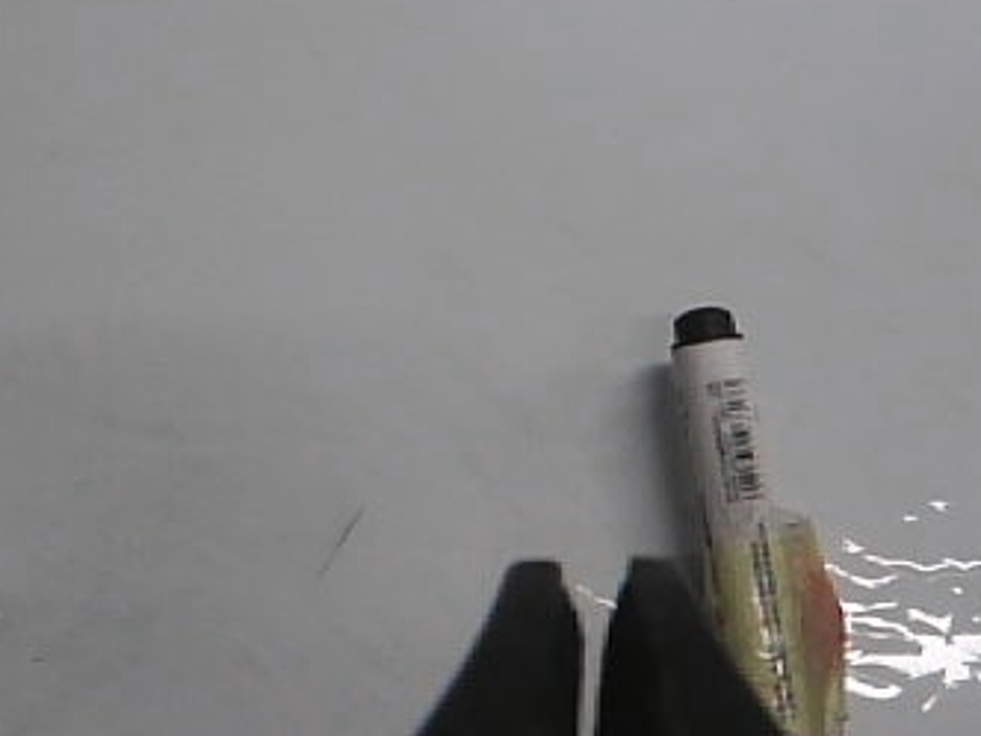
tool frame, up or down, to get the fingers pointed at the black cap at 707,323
down

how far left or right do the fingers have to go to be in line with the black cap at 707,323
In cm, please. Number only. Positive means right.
+3

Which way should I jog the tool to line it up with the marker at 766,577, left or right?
right

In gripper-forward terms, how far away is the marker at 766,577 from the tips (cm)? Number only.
16

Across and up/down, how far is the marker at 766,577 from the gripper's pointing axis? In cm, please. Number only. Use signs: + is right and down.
(+4, +10)

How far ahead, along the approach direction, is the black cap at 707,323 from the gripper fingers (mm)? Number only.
187

